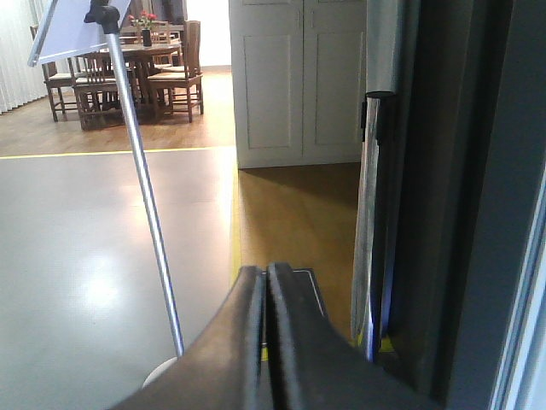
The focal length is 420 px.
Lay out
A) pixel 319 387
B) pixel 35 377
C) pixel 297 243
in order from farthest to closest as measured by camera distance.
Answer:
pixel 297 243 > pixel 35 377 > pixel 319 387

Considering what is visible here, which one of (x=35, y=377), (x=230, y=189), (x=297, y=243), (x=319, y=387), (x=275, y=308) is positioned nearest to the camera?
(x=319, y=387)

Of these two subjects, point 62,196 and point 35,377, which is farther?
point 62,196

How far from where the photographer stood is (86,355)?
1370 mm

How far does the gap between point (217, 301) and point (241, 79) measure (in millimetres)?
1670

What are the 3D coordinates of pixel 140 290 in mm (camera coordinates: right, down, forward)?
(-469, 416, 1683)

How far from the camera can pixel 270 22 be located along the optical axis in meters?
2.68

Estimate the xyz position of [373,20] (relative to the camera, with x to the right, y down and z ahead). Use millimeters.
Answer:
(269, -390, 1008)

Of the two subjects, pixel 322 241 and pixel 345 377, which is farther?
pixel 322 241

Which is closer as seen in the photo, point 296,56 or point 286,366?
point 286,366

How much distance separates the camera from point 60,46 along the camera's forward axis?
2.608ft

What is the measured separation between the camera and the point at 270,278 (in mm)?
108

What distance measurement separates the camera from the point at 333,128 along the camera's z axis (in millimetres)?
3022

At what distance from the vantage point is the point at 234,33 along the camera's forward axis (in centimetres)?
269.3

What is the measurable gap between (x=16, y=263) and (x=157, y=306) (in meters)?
0.81

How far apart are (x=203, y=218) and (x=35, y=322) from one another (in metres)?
0.97

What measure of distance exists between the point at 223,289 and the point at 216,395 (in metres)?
1.68

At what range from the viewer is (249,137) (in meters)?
3.01

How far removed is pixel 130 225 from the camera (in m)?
2.22

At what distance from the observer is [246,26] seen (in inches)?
105.35

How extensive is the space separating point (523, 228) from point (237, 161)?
2.73 metres

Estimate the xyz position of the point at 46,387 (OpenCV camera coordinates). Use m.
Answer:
(-0.623, 0.593, 1.258)

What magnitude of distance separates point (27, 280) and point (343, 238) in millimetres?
1400
